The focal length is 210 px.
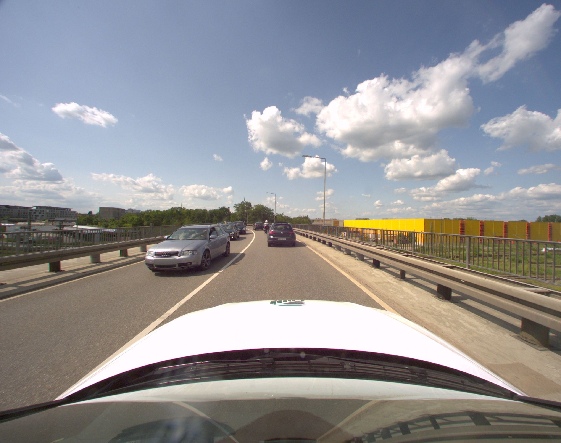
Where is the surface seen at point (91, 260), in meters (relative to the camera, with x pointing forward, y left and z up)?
(7.98, 7.34, -1.53)

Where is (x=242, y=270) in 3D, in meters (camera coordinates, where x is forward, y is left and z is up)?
(6.71, 1.34, -1.58)

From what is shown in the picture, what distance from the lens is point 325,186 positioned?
23.7 meters

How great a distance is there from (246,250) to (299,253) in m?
3.08

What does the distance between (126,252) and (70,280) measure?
10.7 feet

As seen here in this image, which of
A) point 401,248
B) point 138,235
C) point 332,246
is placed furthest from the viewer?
point 138,235

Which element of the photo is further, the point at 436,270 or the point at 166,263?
the point at 166,263

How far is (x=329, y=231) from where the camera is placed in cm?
2063

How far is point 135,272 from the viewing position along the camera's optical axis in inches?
267

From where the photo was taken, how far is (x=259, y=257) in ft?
29.6

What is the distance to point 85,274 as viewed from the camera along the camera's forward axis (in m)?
6.31

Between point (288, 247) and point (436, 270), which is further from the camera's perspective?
point (288, 247)

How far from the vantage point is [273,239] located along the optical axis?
11.8m

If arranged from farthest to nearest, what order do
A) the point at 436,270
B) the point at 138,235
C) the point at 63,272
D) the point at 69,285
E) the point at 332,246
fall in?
the point at 138,235, the point at 332,246, the point at 63,272, the point at 69,285, the point at 436,270

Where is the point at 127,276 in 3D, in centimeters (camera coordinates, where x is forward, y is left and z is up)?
(617, 462, -164)

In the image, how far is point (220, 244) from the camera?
8549 mm

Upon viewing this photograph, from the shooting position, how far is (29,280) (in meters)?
5.42

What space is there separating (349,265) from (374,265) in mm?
791

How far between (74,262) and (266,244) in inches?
362

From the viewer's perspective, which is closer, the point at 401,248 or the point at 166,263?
the point at 166,263

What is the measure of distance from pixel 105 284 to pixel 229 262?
3.59 meters

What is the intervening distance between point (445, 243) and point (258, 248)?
28.6 feet

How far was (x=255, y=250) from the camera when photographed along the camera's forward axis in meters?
11.5
